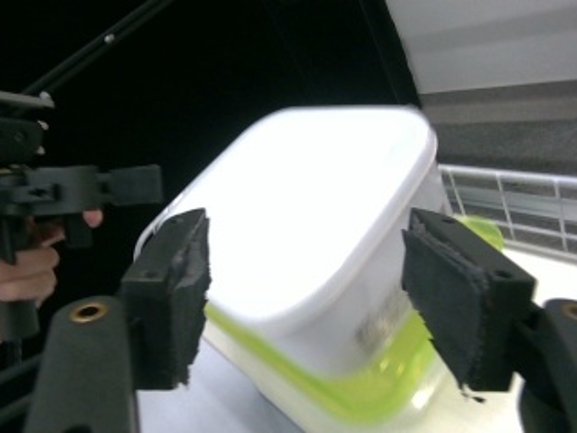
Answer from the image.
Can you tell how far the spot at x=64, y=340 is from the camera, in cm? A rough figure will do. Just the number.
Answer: 6
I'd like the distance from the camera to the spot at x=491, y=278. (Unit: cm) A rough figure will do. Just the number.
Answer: 7
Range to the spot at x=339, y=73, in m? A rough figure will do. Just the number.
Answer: 1.40
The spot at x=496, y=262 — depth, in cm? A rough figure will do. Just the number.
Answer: 7
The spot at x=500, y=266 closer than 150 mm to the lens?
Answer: yes
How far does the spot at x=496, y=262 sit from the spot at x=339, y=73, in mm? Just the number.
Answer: 1431
